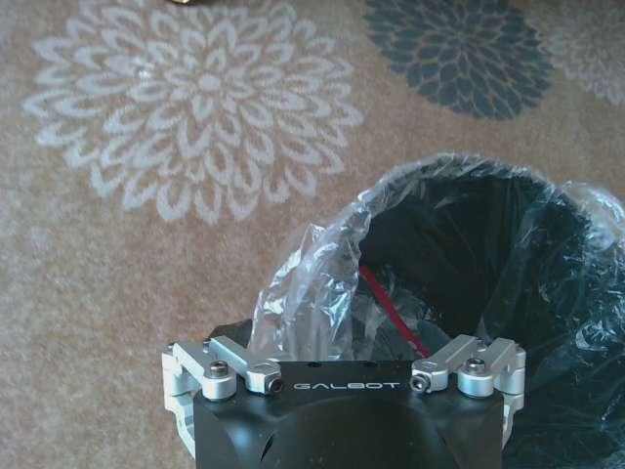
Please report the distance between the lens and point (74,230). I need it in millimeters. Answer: Its depth is about 435 millimeters.
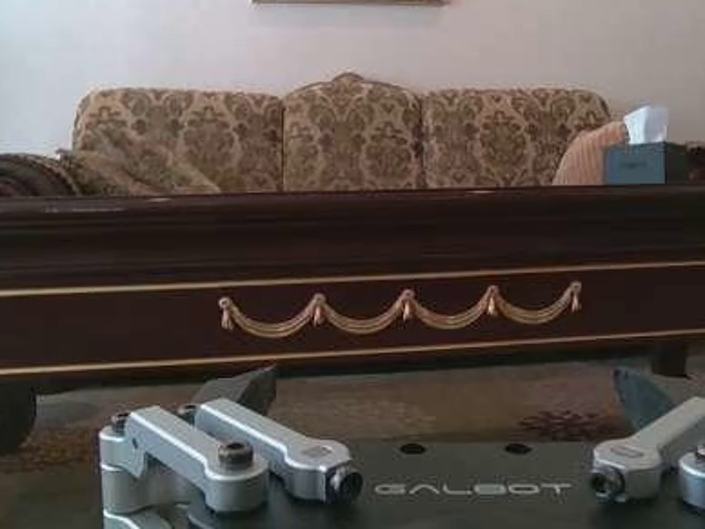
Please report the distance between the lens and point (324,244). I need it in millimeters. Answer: Its depth is about 864 millimeters.
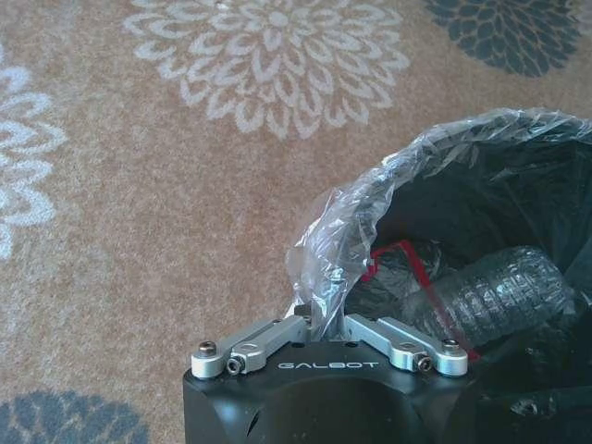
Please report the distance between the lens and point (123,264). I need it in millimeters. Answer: Its depth is about 417 millimeters.
